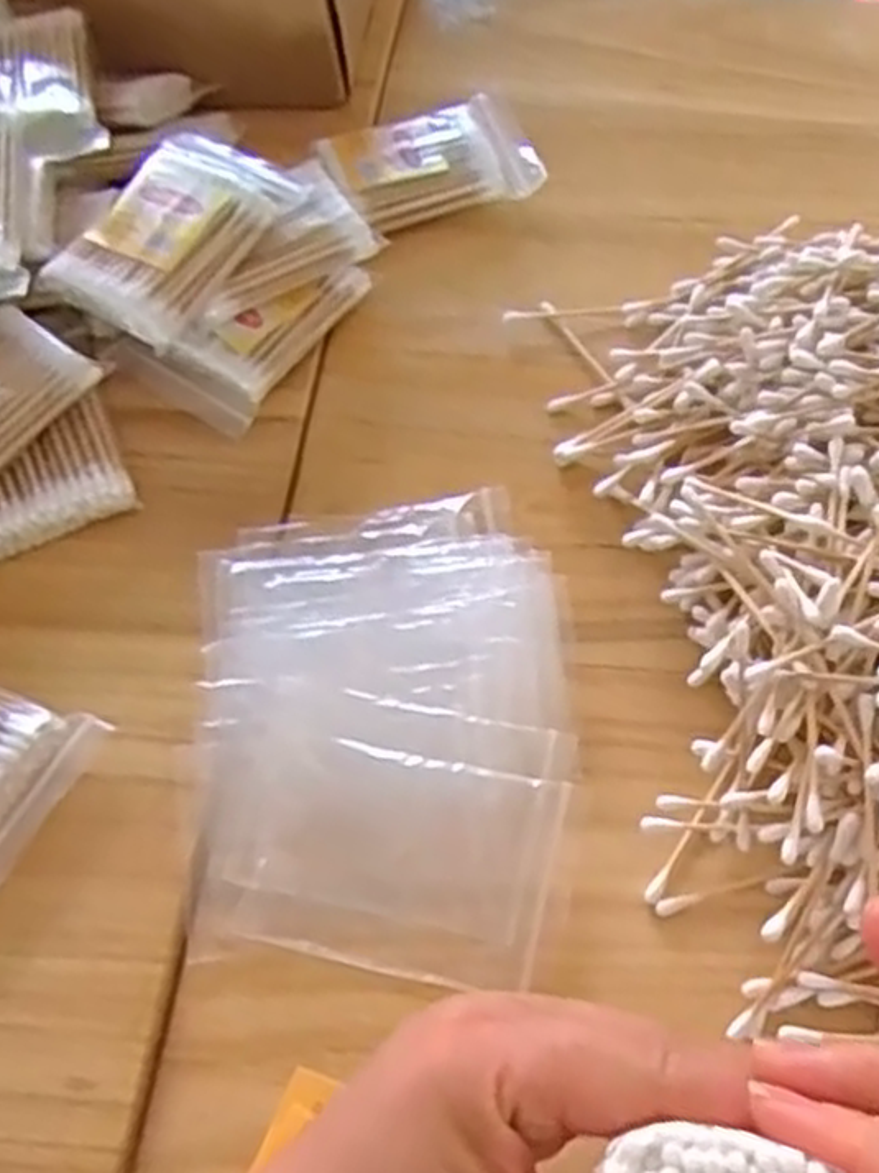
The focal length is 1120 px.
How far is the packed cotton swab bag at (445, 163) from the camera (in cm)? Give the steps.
Opposite edges: (343, 192), (526, 139)
Physical size ≈ 8.5 cm
Apparent size = sqrt((526 - 343)^2 + (192 - 139)^2) = 191 px
Distance = focal length * physical size / apparent size = 1120 * 8.5 / 191 = 49.8 cm
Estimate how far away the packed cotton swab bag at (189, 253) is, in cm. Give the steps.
Opposite edges: (245, 152), (94, 318)
Physical size ≈ 8.6 cm
Apparent size = sqrt((245 - 94)^2 + (318 - 152)^2) = 224 px
Distance = focal length * physical size / apparent size = 1120 * 8.6 / 224 = 43.0 cm
